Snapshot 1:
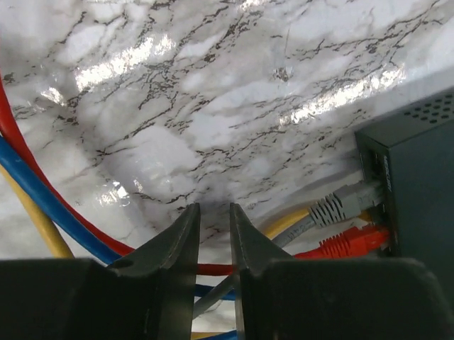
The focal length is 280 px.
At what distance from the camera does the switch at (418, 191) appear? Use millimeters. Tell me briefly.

About 124 mm.

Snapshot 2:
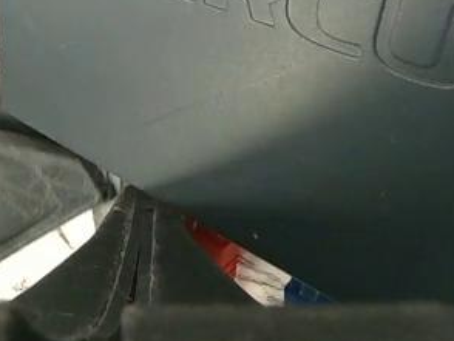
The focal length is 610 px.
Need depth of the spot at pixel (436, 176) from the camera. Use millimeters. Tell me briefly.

Maybe 90 mm.

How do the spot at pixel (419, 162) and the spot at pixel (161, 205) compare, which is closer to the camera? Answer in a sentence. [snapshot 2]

I'd say the spot at pixel (419, 162).

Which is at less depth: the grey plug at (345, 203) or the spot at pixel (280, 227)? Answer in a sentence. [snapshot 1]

It looks like the grey plug at (345, 203) is nearer.

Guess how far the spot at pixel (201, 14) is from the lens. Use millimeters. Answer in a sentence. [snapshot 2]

That's 103 mm.

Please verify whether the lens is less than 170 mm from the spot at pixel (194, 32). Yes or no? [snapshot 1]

yes

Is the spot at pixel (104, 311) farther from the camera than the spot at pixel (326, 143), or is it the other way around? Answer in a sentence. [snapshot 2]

The spot at pixel (326, 143) is more distant.

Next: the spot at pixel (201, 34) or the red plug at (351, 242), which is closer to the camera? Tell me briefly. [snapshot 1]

Closer: the spot at pixel (201, 34)

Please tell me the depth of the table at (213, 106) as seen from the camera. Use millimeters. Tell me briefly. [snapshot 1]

Approximately 129 mm.

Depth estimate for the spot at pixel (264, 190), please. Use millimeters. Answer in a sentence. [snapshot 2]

Its depth is about 114 mm.

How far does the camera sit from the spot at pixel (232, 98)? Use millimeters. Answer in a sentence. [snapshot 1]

It's roughly 128 mm from the lens.

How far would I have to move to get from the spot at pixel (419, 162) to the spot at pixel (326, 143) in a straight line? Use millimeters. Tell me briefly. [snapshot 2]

approx 16 mm

